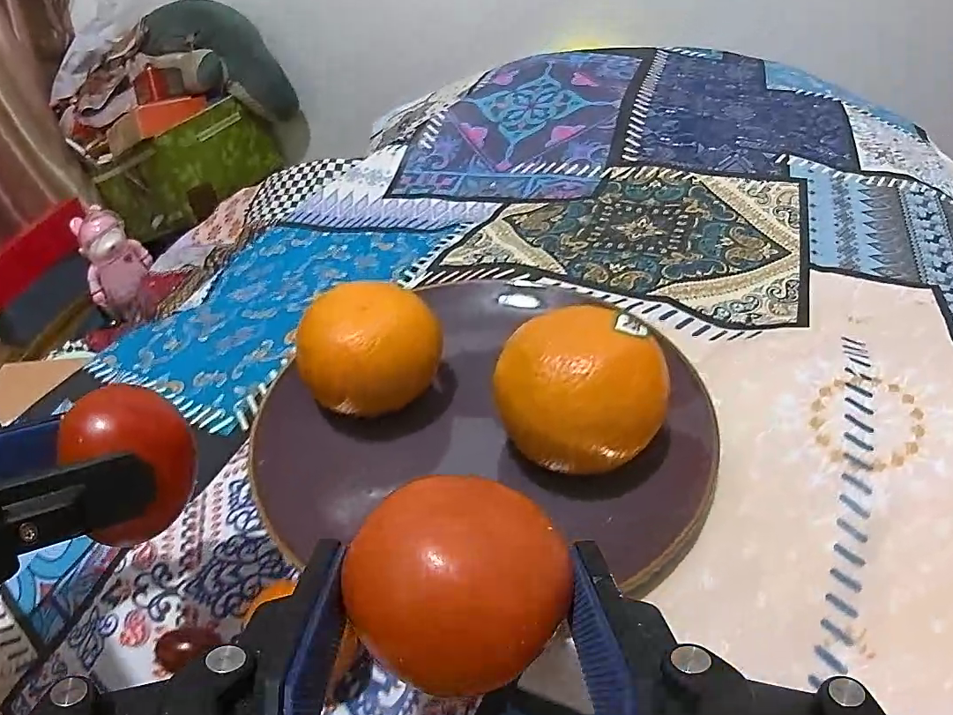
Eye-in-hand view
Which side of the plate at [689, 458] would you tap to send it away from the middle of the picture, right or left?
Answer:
Left
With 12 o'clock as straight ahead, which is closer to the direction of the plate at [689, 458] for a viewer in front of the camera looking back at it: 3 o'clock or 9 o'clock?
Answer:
9 o'clock
